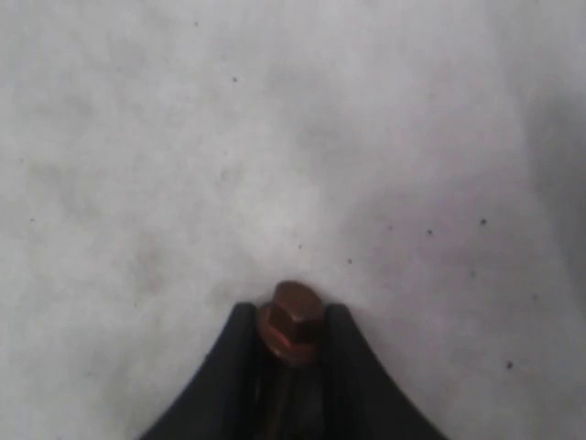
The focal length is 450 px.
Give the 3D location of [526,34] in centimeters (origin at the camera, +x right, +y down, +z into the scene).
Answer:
(5.1, -3.6, 10.1)

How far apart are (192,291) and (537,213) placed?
89 millimetres

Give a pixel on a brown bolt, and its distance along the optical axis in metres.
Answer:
(290, 331), 0.104 metres

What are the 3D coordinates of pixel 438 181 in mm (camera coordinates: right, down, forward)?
(35, -5, 111)

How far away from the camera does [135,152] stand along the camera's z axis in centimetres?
11.7

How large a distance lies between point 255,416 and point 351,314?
3.4cm

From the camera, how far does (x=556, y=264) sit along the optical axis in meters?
0.11

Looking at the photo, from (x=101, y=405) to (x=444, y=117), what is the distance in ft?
0.41

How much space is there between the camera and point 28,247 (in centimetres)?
12.4

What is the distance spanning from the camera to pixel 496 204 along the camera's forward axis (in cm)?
11.1

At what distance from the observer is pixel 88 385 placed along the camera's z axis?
0.14 meters

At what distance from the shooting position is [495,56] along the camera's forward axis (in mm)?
103

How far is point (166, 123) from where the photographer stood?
0.12 metres

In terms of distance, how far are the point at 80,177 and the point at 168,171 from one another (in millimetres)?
23

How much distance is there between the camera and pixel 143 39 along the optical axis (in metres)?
0.11
